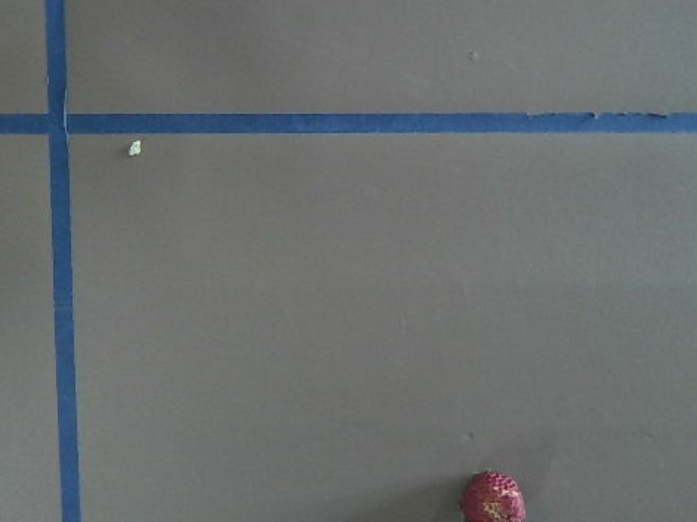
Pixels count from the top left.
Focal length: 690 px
Depth of point [95, 336] from the viewer in m? Answer: 0.352
Distance of point [212, 65] from the lens in m? Answer: 0.337
Can you tell how far point [426, 77] is from the camera in m? Answer: 0.335
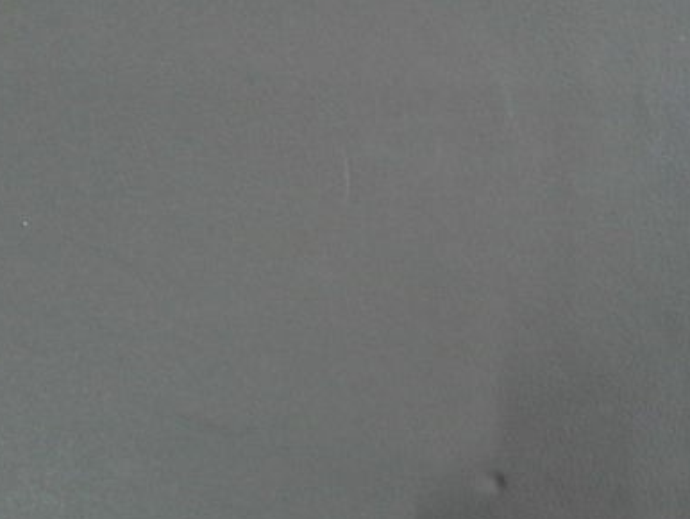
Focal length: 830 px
Depth of point [603, 129] from the viewer in m? Answer: 0.155
Distance of point [363, 111] from the lens in m? Answer: 0.165
Can you tell how far point [537, 145] is from the camera in m? Answer: 0.158
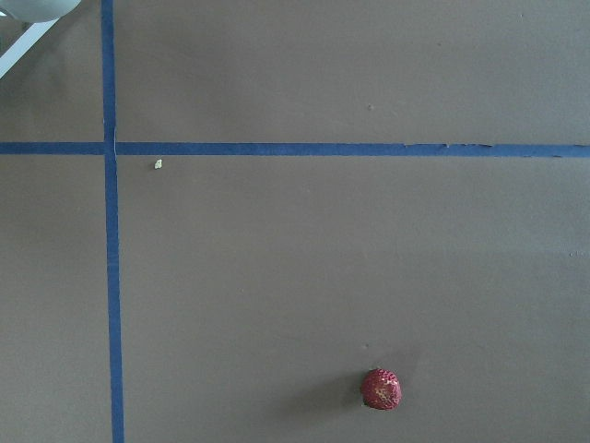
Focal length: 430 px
Depth of point [103, 407] from the viewer in m? Answer: 0.354
Distance of point [370, 225] from the lens in m? Answer: 0.341
Can you tell how far point [72, 371] is from the camera in m? Answer: 0.352
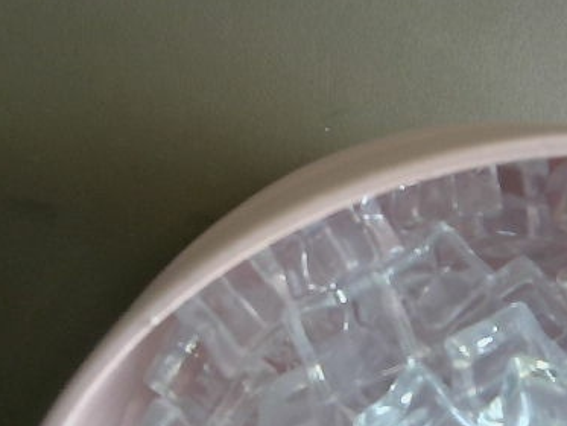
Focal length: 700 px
Depth of point [475, 373] from the viewer in m? Answer: 0.162
Distance of point [354, 358] from the lens in m? Answer: 0.165
Can you tell how far point [119, 216] is from the camera in m? Answer: 0.208
